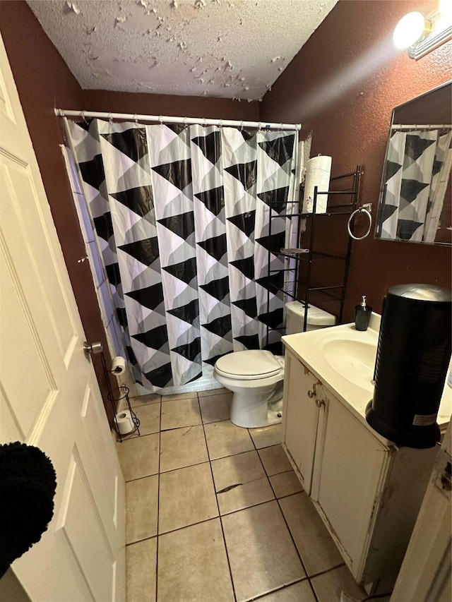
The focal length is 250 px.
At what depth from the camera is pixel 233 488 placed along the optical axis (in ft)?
4.35

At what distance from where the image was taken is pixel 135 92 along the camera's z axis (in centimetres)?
188

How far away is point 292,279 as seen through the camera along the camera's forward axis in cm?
192

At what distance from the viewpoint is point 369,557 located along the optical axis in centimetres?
82

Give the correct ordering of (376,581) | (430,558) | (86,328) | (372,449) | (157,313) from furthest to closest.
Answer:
(157,313)
(86,328)
(376,581)
(372,449)
(430,558)

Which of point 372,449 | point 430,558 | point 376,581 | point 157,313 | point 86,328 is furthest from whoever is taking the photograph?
point 157,313

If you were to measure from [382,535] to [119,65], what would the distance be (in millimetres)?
2614

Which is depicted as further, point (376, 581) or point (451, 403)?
point (376, 581)

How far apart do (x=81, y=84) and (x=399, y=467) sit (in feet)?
8.86

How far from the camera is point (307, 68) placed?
1457 millimetres

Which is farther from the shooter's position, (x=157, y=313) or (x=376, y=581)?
(x=157, y=313)

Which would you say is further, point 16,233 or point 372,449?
point 372,449

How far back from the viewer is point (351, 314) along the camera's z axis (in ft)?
4.54

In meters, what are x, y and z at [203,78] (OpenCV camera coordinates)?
(-0.16, -1.54, 1.72)

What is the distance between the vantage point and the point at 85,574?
25.1 inches

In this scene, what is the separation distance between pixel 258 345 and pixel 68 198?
5.28 feet

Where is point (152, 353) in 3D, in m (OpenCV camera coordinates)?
(-0.54, 0.38, 1.83)

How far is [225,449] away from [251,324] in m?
0.88

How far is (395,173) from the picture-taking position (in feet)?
3.35

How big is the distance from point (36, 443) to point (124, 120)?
2.05 metres

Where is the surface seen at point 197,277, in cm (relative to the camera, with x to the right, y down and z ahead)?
(-21, -17, 179)

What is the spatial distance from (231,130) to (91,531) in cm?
198

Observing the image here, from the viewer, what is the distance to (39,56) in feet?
3.85
